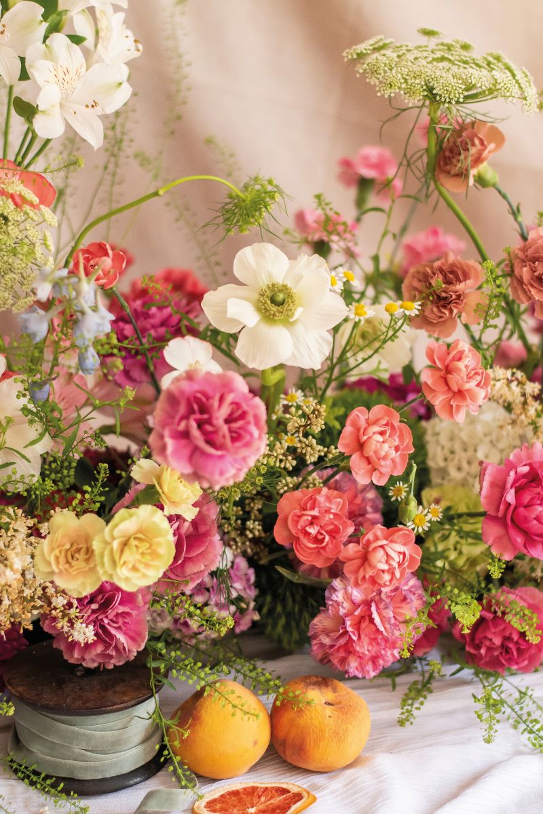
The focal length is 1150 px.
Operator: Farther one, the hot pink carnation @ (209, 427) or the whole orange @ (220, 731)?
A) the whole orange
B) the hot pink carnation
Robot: A
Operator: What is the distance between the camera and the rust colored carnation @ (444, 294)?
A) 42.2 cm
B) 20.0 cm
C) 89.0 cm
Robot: C
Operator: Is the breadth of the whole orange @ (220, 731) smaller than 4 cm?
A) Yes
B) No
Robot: B
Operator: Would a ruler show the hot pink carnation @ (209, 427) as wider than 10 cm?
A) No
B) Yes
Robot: A
